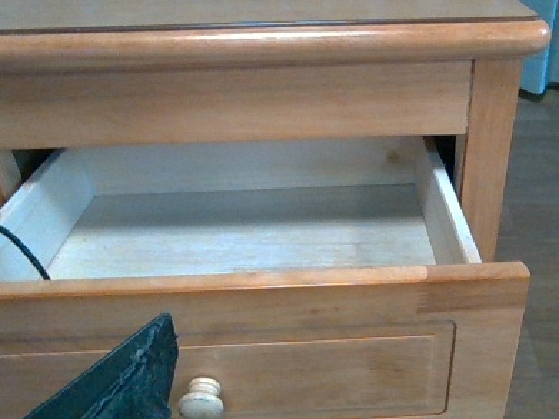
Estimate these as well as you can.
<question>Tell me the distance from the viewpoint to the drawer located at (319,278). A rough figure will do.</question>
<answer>Approximately 0.30 metres.</answer>
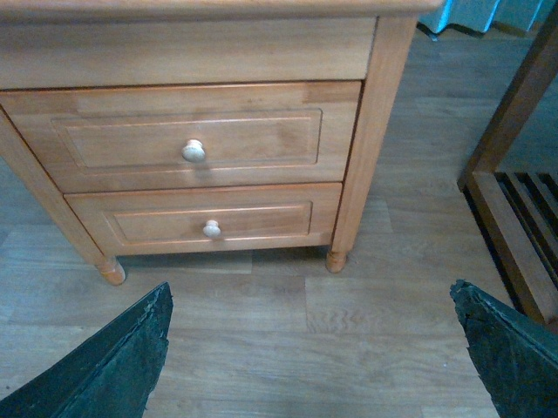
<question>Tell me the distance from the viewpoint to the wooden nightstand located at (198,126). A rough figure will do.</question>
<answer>Approximately 0.39 metres.</answer>
